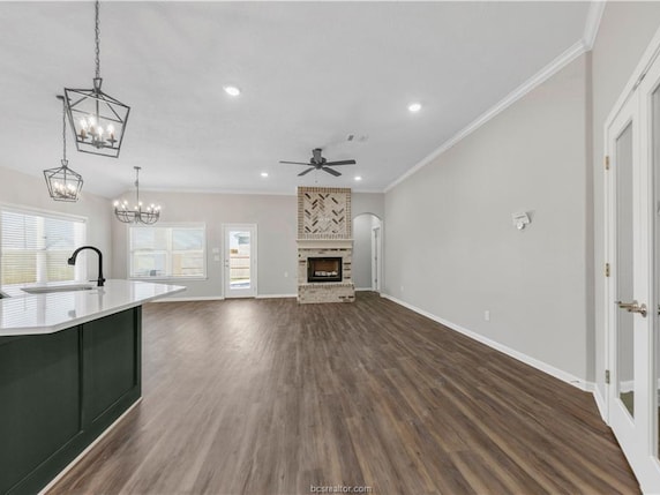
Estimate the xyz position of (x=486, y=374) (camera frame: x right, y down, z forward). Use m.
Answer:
(1.61, 1.30, 2.76)

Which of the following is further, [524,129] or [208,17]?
[524,129]

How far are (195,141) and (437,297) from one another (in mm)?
4859

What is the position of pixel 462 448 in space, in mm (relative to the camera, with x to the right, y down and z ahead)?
(859, 1298, 1749)

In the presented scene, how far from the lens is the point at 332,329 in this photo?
467 centimetres

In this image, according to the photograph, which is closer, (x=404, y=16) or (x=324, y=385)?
(x=404, y=16)

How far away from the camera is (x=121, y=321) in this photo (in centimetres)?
227

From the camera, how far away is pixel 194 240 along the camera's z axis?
26.0 feet

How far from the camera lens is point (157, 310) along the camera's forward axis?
6.59 metres

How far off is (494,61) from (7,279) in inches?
307

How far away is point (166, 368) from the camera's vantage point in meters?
3.20

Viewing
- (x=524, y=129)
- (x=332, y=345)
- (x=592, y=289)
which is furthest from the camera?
(x=332, y=345)

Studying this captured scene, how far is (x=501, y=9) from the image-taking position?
2010mm

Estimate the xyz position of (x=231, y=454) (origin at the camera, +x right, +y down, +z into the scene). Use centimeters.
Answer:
(-62, 131, 179)

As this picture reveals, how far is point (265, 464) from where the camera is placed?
169 centimetres

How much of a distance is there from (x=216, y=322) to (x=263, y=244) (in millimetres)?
3114

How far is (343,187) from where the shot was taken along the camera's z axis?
7530mm

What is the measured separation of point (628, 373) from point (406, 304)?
4.69 metres

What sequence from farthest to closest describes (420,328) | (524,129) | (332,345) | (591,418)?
(420,328) > (332,345) > (524,129) > (591,418)

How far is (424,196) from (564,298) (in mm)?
3298

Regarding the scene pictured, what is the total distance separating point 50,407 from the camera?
1.62 m

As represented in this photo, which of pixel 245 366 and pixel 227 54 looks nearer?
pixel 227 54

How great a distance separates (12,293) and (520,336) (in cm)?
522
